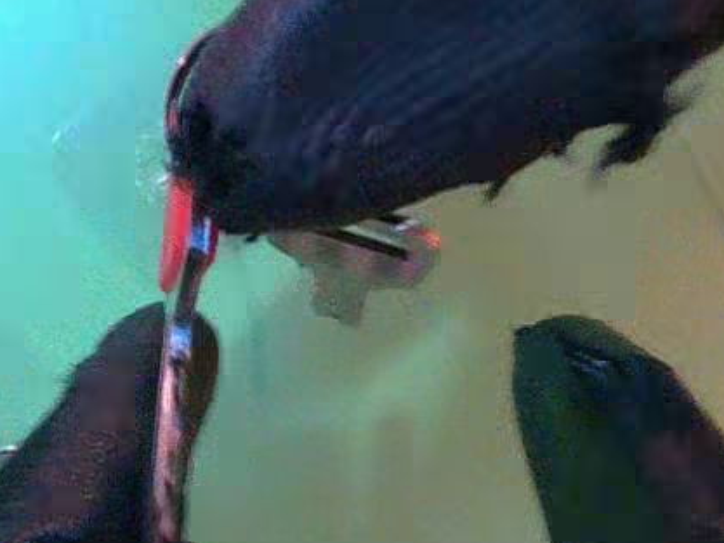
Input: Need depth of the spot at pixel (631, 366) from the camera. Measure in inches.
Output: Its depth is about 3.2 inches.
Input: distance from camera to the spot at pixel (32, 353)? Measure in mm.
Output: Roughly 161 millimeters.
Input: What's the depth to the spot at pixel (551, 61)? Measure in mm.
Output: The camera is 61 millimeters from the spot at pixel (551, 61).
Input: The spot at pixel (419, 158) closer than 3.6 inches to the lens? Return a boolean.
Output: True
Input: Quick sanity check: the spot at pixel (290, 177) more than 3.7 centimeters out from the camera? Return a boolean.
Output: True
